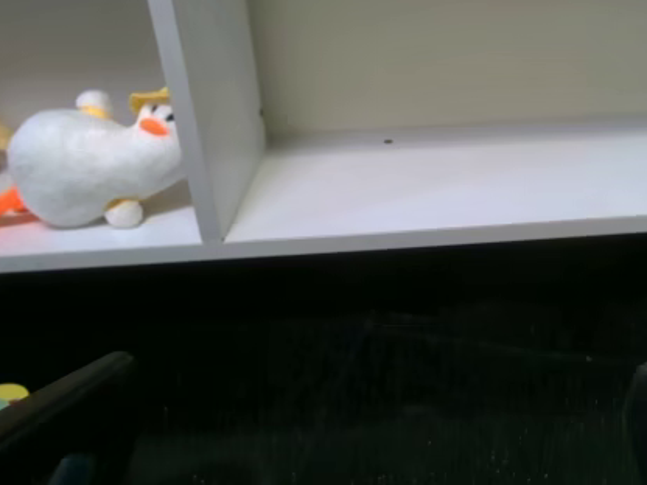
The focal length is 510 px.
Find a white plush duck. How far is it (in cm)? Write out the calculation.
Position in the image: (92, 165)
Endpoints: (53, 111), (59, 226)
Apparent size = sqrt((59 - 53)^2 + (226 - 111)^2) = 115 px
Actual size: about 7.5 cm
Depth = focal length * actual size / apparent size = 510 * 7.5 / 115 = 33.3 cm
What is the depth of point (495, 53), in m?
0.456
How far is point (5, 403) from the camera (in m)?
0.311
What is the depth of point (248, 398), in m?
0.320
